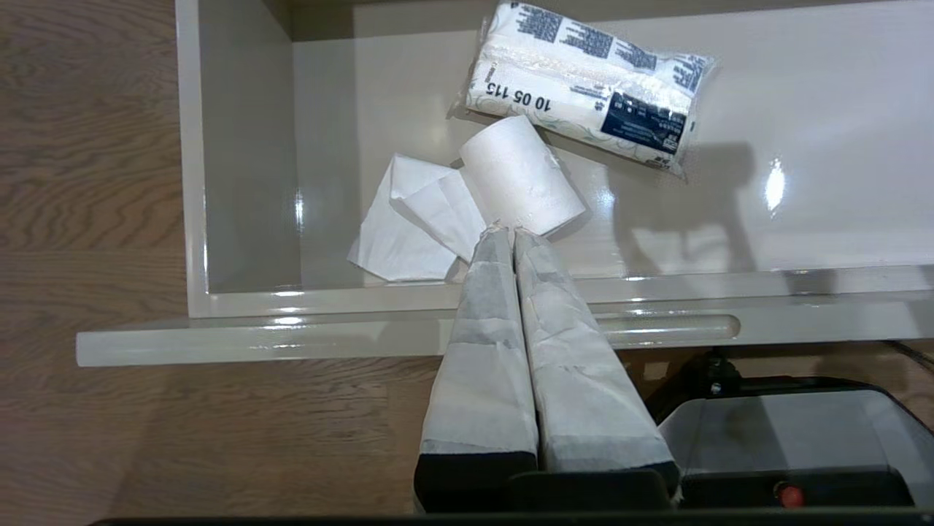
Q: Measure the width of the paper roll located at 527,196 from the image. Give it in inches. Tell me briefly.
A: 3.0 inches or so.
Q: Estimate depth: the paper roll located at 527,196. Give it in inches. Answer in a sentence.
A: The camera is 15.4 inches from the paper roll located at 527,196.
